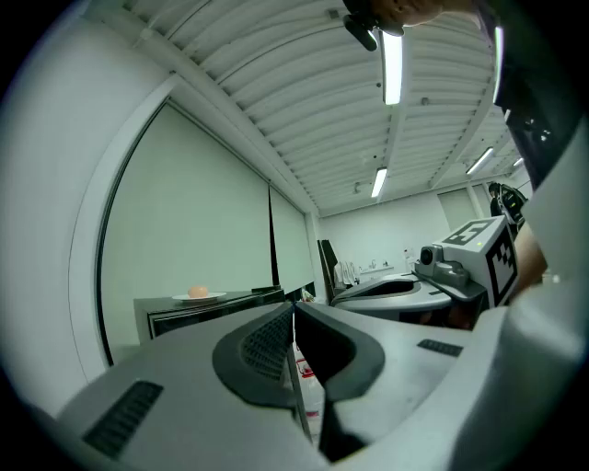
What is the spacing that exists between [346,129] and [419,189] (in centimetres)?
375.6

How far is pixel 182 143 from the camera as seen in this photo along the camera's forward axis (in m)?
0.862

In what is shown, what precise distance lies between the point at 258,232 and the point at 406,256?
168.39 inches

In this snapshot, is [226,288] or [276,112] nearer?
[226,288]

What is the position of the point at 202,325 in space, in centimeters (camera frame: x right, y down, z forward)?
(-5.4, 5.4, 6.5)

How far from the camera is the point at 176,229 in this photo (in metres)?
0.780

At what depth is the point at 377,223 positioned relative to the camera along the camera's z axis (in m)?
4.041

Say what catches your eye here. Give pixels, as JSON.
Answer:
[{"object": "slatted white ceiling", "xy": [304, 101]}]

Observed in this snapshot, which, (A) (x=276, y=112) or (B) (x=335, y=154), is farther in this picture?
(B) (x=335, y=154)

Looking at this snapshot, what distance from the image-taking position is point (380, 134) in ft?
5.952

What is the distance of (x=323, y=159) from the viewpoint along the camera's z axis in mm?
2386

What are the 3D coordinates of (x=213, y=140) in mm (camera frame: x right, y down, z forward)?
(-878, -1045, 1232)

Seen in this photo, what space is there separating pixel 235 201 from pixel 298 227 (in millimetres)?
1955

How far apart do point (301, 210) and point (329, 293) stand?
2.408 m

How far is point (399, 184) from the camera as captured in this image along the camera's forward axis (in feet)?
11.295

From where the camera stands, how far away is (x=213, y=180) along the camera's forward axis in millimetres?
1190

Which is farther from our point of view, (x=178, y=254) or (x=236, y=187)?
(x=236, y=187)

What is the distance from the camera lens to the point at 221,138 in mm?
1302
